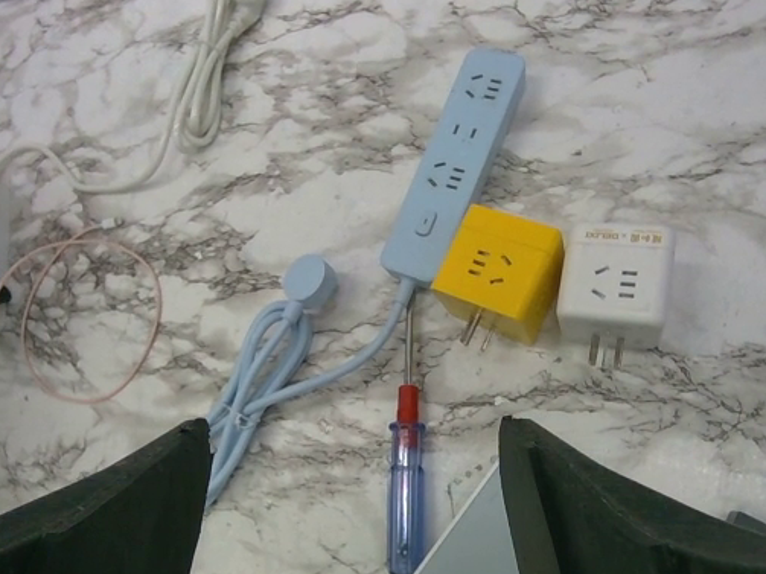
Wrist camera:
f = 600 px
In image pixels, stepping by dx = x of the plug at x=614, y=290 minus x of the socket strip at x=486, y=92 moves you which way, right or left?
right
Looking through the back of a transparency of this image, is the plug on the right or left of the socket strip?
left
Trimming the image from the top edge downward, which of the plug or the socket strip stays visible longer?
the plug
